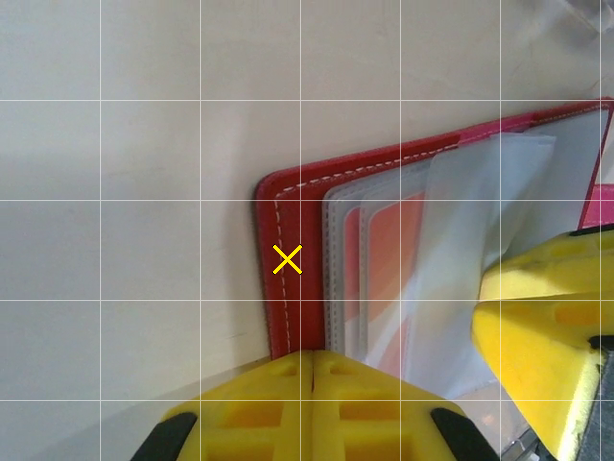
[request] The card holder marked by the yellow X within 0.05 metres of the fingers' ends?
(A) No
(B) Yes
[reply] B
